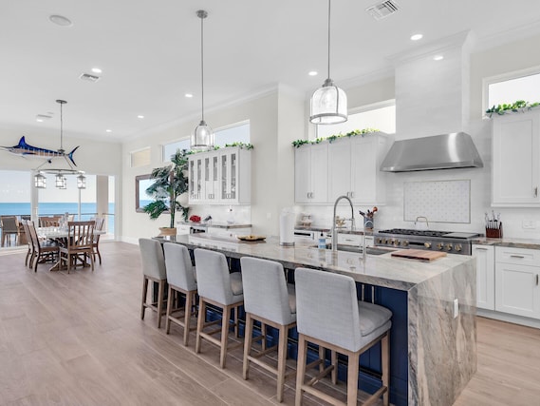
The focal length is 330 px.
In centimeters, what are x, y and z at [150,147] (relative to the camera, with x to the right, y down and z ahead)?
(-343, -157, 928)

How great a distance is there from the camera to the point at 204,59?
15.7 feet

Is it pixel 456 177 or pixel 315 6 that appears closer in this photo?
pixel 315 6

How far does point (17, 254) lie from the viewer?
8147mm

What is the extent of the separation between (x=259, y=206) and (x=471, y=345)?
4.05 meters

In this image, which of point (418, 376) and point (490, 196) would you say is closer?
point (418, 376)

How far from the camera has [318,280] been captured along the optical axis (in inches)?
75.9

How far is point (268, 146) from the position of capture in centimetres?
591

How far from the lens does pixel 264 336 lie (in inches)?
111

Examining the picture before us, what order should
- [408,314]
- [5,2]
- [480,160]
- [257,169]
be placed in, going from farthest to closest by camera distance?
[257,169], [480,160], [5,2], [408,314]

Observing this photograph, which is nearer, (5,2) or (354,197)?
(5,2)

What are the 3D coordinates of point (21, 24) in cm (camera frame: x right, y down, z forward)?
(-292, -209, 375)

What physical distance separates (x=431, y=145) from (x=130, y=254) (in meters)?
7.06

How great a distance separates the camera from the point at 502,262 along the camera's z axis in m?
3.72

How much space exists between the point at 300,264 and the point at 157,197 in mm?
6498

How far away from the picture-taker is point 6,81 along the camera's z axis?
5.50 metres

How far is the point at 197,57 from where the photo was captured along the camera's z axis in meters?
4.73

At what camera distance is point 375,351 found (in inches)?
90.3

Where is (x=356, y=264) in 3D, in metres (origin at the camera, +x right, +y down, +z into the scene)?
(0.58, 0.42, 2.25)

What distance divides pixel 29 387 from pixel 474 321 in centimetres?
338

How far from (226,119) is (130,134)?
4523 millimetres

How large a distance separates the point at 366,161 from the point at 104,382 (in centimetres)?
422

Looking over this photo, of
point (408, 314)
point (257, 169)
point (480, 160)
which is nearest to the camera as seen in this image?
point (408, 314)
